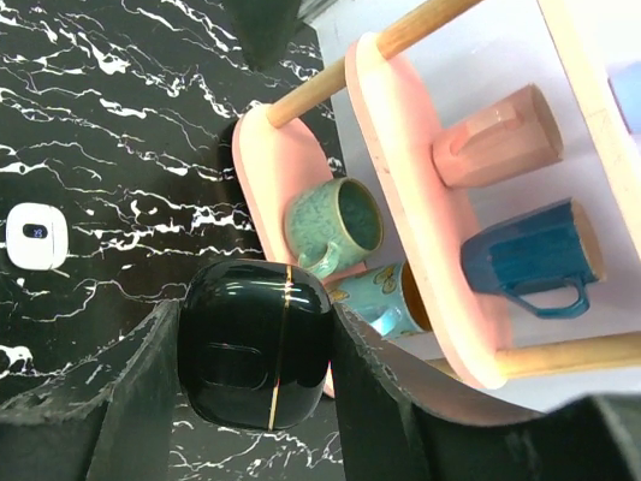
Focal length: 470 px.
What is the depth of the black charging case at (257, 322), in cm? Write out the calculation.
Actual span ≈ 4.8 cm
Edges: (244, 428), (266, 262)
Apparent span = √((266 − 244)² + (428 − 262)²) = 167 px
Depth = focal length × actual span ÷ apparent span = 470 × 4.8 ÷ 167 = 13.5 cm
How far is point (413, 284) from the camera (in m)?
0.50
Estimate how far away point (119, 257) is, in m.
0.43
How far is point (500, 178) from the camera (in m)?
0.48
